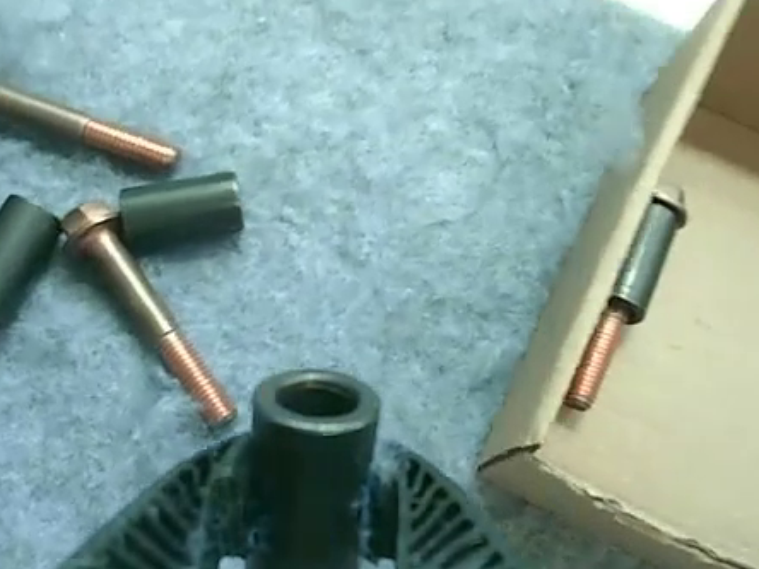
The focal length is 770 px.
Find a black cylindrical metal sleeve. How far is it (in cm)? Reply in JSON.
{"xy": [317, 568], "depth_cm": 11.9}
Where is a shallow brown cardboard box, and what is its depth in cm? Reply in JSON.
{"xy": [723, 458], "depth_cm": 22.6}
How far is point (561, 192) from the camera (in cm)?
25.1
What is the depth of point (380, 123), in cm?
25.3
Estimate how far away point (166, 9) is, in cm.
26.0
